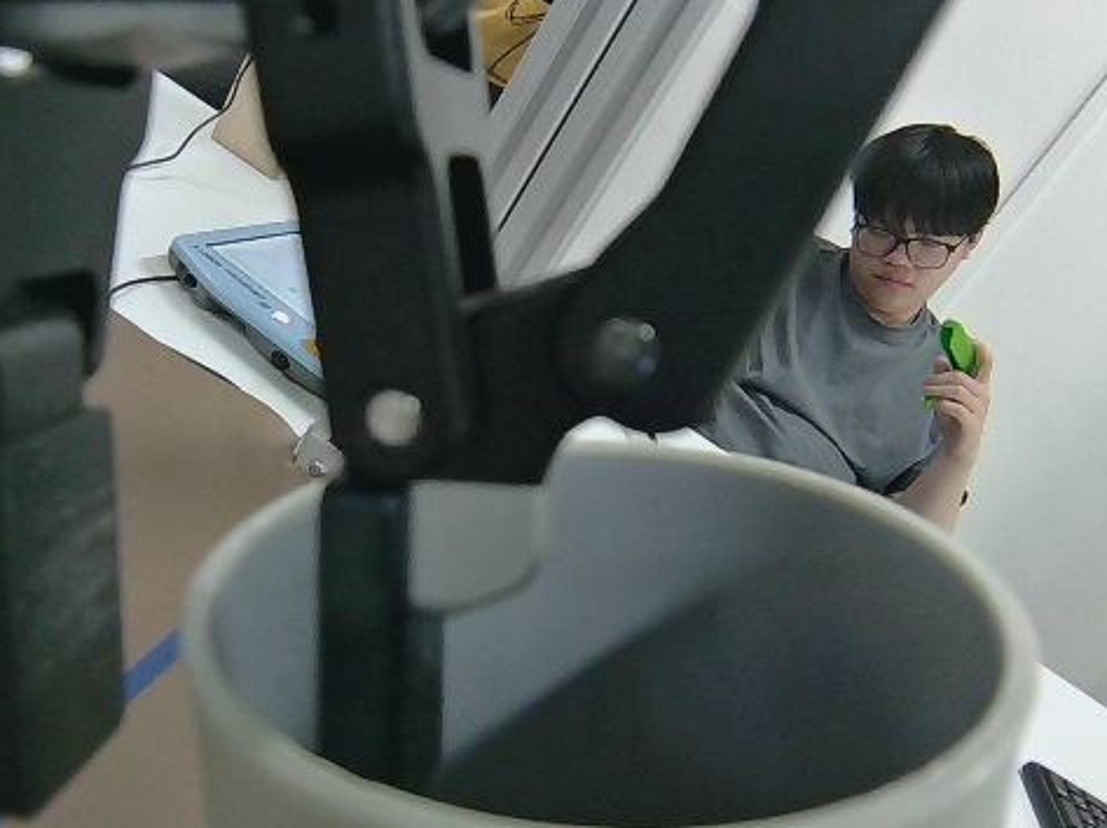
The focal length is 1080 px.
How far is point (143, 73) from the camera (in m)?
0.13
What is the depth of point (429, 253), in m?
0.10
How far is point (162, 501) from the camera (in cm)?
50.6
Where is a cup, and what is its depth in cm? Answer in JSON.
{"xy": [738, 714], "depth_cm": 14.1}
